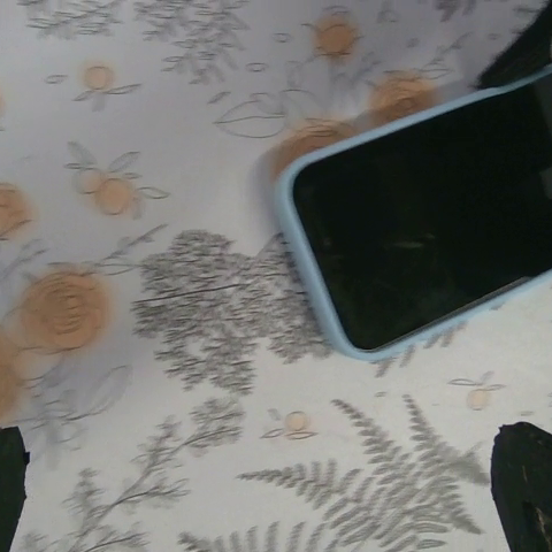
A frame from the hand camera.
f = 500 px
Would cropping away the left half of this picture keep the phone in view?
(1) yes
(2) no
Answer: (1)
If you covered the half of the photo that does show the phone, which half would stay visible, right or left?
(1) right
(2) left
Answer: (2)
